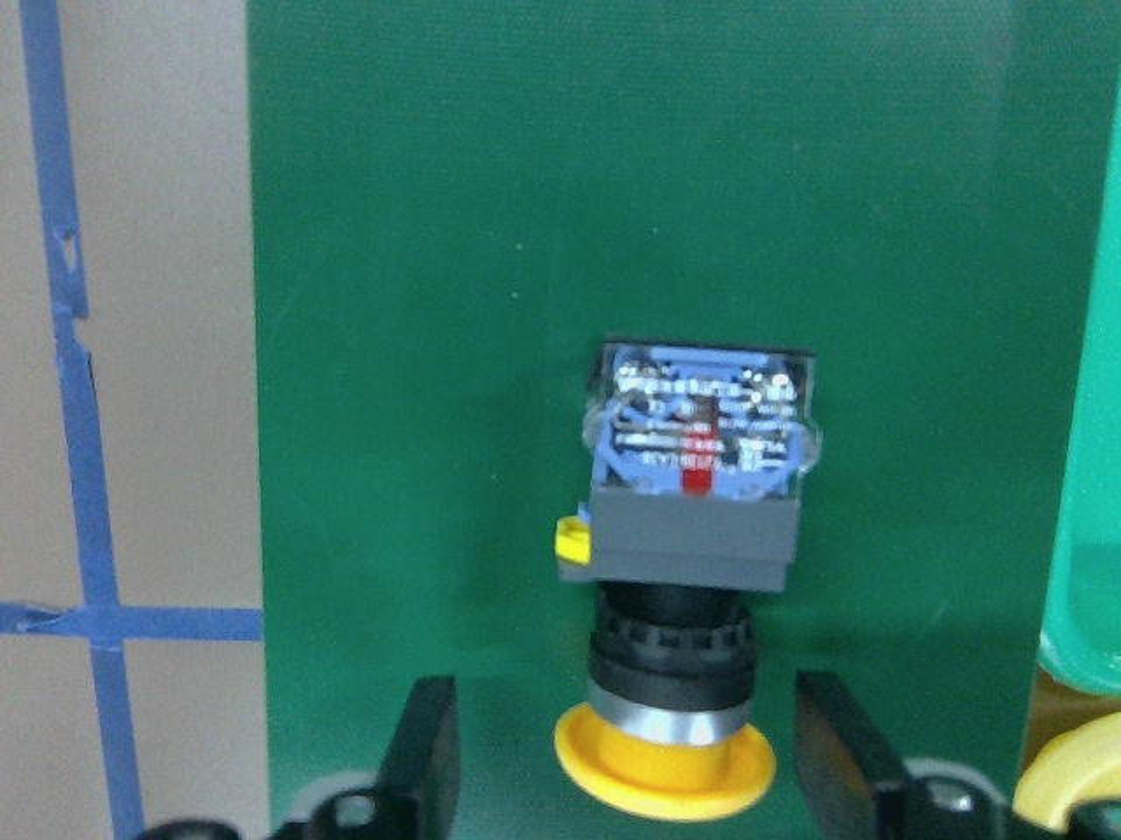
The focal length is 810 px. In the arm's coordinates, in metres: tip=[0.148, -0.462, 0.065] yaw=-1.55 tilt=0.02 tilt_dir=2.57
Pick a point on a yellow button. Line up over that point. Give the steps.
Yellow button: pixel (692, 527)
Spot straight below the gripper: (623, 713)
Offset right in the picture ≈ 0.011 m
Offset up in the picture ≈ 0.042 m
Picture right, in the arm's axes = (cos(yaw), sin(yaw)) = (cos(-1.55), sin(-1.55)) = (0.021, -1.000)
Picture up, in the arm's axes = (-sin(yaw), cos(yaw)) = (1.000, 0.021)
Move = offset right * picture right + offset up * picture up = 0.011 * (0.021, -1.000) + 0.042 * (1.000, 0.021) = (0.042, -0.010) m
Goal = tip + move = (0.148, -0.462) + (0.042, -0.010) = (0.190, -0.472) m
Length of the move = sqrt(0.042^2 + (-0.010)^2) = 0.043 m
Already lined up (within 0.02 m)? 0.043 >= 0.02, so no
